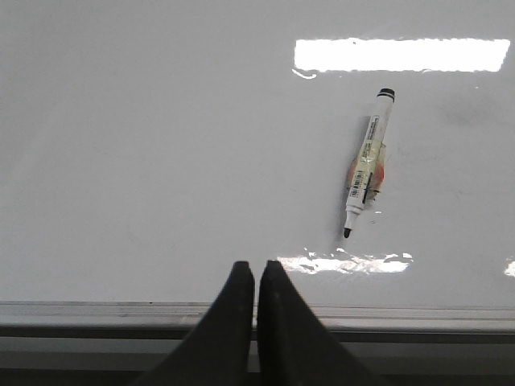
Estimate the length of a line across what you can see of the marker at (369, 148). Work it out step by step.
Actual size ≈ 13.4 cm
Edge pixels: (345, 236), (387, 89)
Apparent size = √((387 - 345)² + (236 - 89)²) = 153 px
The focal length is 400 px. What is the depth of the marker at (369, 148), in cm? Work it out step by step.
Distance = focal length × actual size / apparent size = 400 × 13.4 / 153 = 35.0 cm
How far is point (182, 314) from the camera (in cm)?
31.6
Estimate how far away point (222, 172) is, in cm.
35.4
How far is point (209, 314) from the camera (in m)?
0.082
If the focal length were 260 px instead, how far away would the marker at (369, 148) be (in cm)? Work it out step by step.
Distance = focal length × actual size / apparent size = 260 × 13.4 / 153 = 22.8 cm
